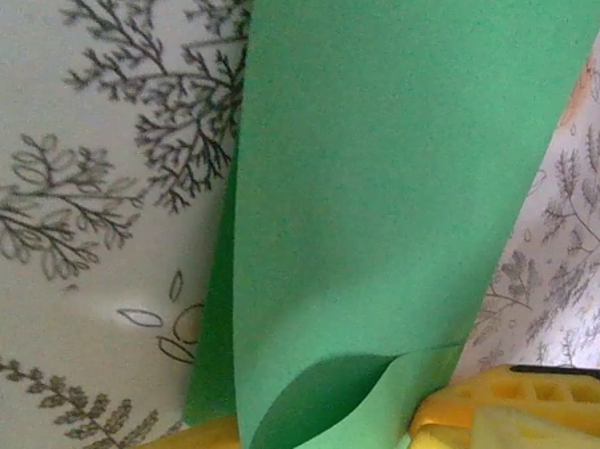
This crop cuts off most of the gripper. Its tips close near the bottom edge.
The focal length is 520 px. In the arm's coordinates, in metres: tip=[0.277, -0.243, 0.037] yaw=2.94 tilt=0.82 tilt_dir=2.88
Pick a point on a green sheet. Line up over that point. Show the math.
Green sheet: pixel (418, 52)
Going straight down, the gripper lands at: (302, 386)
Error right in the image: about 0.032 m
Error up in the image: about 0.061 m
Image right, in the arm's axes = (cos(yaw), sin(yaw)) = (cos(2.94), sin(2.94)) = (-0.980, 0.200)
Image up, in the arm's axes = (-sin(yaw), cos(yaw)) = (-0.200, -0.980)
Move = error right * image right + error up * image up = 0.032 * (-0.980, 0.200) + 0.061 * (-0.200, -0.980) = (-0.044, -0.053) m
Goal = tip + move = (0.277, -0.243) + (-0.044, -0.053) = (0.233, -0.296) m
Length of the move = sqrt((-0.044)^2 + (-0.053)^2) = 0.069 m
Lined up already (within 0.02 m)? 0.069 >= 0.02, so no
